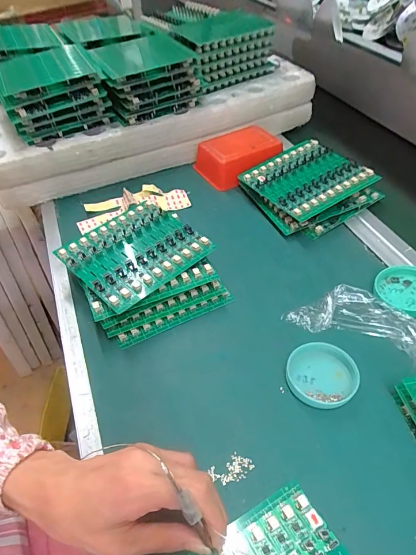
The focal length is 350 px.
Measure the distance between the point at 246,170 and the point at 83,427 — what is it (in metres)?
0.423

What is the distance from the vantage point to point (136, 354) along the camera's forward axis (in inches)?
13.98

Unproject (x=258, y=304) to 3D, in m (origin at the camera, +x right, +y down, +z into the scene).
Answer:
(0.058, 0.034, 0.397)

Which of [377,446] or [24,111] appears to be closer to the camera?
[377,446]

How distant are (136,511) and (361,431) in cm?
20.1

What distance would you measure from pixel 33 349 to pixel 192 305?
95.6 cm

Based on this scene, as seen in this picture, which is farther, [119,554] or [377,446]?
[377,446]

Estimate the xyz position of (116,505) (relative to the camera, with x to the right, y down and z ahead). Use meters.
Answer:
(-0.056, 0.140, 0.193)

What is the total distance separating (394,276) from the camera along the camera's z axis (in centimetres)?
40.8

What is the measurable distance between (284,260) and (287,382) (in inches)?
6.86

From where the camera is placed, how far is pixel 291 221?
474 millimetres

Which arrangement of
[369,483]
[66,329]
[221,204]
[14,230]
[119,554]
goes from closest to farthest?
[119,554]
[369,483]
[66,329]
[221,204]
[14,230]

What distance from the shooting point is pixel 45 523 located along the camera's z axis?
208 millimetres

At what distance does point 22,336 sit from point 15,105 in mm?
792

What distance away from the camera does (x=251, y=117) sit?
2.050 ft

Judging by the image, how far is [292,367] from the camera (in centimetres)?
32.9

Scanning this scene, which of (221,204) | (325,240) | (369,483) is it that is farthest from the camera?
(221,204)

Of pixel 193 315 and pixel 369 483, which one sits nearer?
pixel 369 483

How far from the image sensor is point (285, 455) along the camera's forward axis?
276 mm

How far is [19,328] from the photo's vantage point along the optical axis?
3.487ft

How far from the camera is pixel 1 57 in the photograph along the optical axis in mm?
599

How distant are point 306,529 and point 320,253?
1.031 feet

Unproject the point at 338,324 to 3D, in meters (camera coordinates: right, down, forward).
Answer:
(0.140, 0.053, 0.369)
